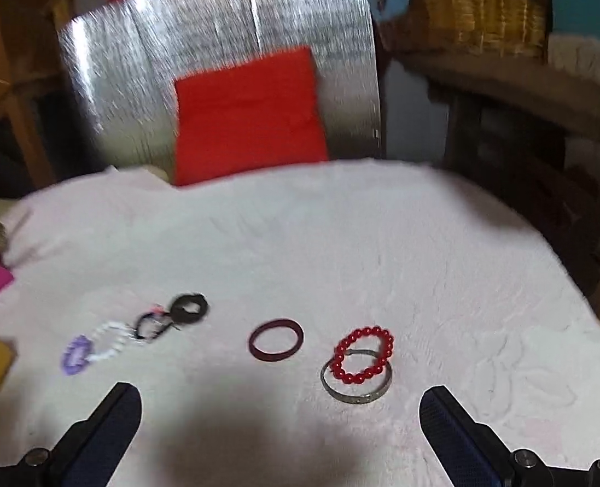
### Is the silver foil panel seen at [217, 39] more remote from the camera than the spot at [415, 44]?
yep

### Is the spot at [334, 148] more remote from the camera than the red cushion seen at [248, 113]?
yep

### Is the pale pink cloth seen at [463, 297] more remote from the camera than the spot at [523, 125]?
nope

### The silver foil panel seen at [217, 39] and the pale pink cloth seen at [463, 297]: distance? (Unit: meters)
0.929 meters

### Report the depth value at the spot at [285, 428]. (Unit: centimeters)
23.1 centimeters

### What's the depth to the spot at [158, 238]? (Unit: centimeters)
52.3 centimeters

